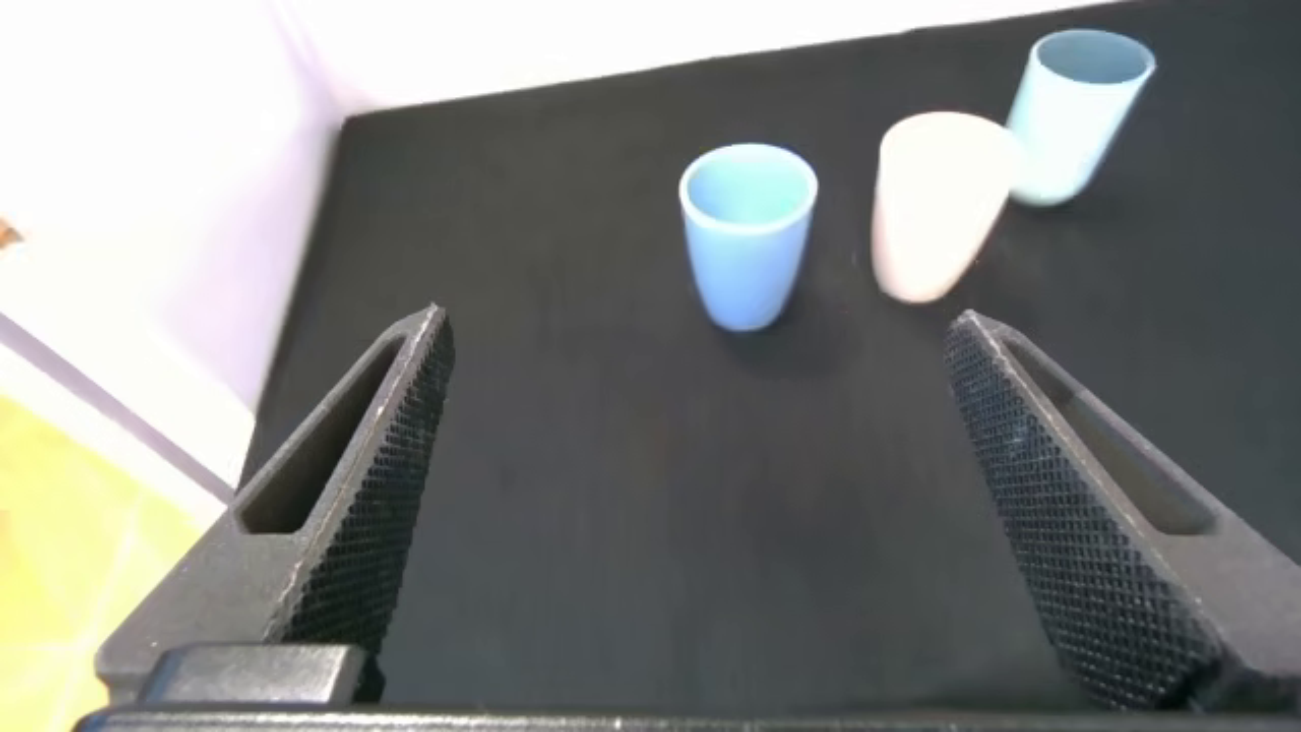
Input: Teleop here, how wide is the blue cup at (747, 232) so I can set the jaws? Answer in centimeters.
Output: 7.2 centimeters.
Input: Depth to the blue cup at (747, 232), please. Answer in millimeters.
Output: 359 millimeters.
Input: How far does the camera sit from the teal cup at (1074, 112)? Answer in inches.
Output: 16.3 inches.
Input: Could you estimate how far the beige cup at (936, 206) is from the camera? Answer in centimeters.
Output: 38.5 centimeters.
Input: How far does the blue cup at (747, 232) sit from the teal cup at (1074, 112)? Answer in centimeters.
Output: 24.3 centimeters.
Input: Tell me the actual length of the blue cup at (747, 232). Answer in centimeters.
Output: 11.6 centimeters.
